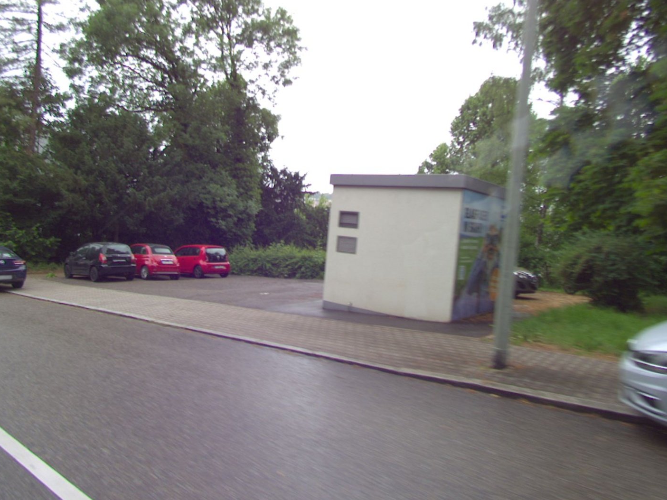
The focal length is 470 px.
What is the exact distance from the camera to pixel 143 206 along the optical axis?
21.6 meters

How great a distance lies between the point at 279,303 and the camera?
480 inches

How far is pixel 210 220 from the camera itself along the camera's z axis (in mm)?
29850

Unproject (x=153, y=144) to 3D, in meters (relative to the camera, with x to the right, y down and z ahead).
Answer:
(-9.10, -5.18, 22.99)

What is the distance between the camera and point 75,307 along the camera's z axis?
1143 centimetres

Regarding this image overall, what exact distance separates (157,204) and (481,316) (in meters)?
16.4

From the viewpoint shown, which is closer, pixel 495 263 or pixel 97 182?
pixel 495 263

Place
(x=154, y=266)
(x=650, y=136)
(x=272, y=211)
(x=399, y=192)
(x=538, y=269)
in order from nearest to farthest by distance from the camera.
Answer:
(x=399, y=192)
(x=650, y=136)
(x=154, y=266)
(x=538, y=269)
(x=272, y=211)

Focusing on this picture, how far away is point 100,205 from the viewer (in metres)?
25.9

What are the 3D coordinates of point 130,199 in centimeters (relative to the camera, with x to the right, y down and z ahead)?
(-947, -228, 2124)

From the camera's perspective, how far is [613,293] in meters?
11.1

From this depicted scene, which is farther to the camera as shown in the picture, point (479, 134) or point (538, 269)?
point (479, 134)

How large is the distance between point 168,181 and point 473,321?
1821 cm

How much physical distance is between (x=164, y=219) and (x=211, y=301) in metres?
12.6

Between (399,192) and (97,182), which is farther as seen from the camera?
(97,182)

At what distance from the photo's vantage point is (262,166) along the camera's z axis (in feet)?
118

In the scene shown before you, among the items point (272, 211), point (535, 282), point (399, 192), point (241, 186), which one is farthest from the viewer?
point (272, 211)

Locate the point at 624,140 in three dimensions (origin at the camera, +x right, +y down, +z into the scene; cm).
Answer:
(684, -253, 1194)

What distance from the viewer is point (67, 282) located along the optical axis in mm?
17206

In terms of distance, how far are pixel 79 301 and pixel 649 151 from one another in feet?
48.5

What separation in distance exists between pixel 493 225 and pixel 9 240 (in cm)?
2076

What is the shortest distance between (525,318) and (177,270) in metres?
13.8

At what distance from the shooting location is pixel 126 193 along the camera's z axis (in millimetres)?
22649
